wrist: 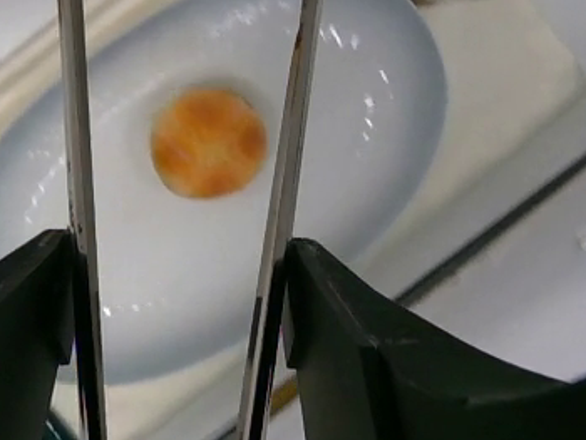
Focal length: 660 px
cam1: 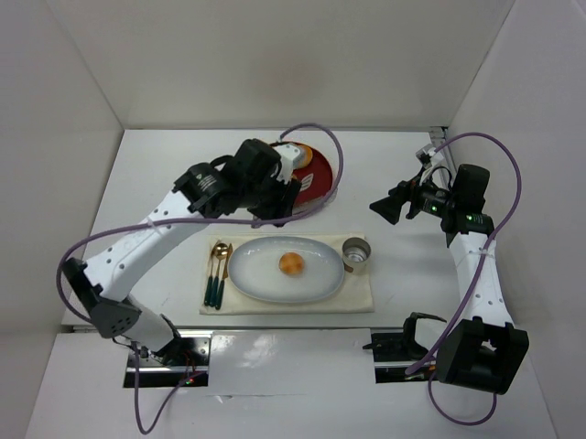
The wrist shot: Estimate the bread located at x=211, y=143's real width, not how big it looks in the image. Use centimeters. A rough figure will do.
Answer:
About 7 centimetres.
